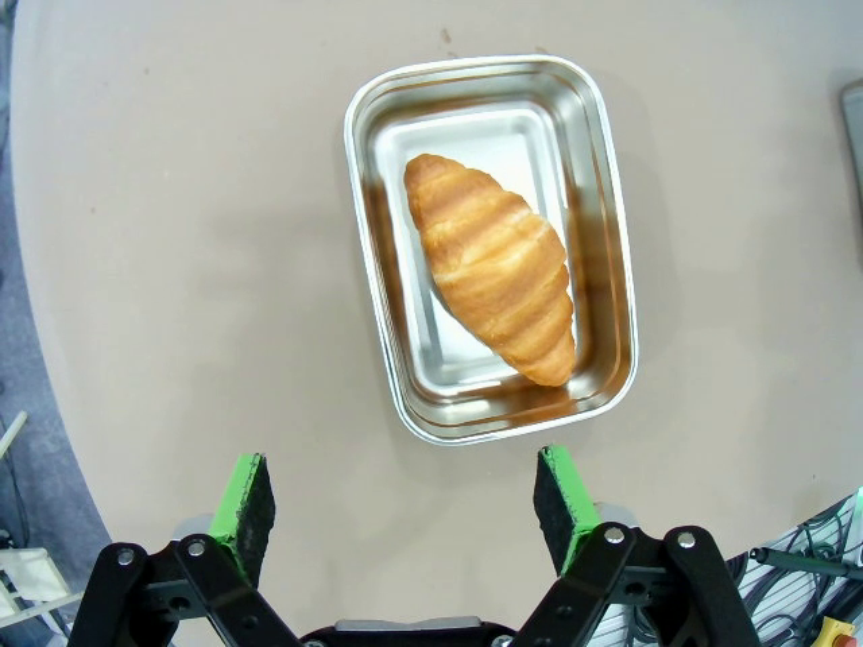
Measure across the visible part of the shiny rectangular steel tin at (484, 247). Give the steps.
Physical size ~ 14.0 cm
Edge pixels: (366, 266), (624, 225)
Size in pixels = sqrt((624 - 366)**2 + (266 - 225)**2) = 261 px
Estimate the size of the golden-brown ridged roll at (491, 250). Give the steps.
Physical size ~ 14.4 cm
Edge pixels: (445, 157), (559, 384)
Size in pixels = sqrt((559 - 445)**2 + (384 - 157)**2) = 254 px
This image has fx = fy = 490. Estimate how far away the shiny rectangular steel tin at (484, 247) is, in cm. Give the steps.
Depth = focal length * physical size / size in pixels = 490 * 14.0 / 261 = 26.3 cm
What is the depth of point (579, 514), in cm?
10.4
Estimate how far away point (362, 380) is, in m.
0.29
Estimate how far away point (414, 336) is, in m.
0.29
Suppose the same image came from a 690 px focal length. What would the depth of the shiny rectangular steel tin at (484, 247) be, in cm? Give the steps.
Depth = focal length * physical size / size in pixels = 690 * 14.0 / 261 = 37.0 cm
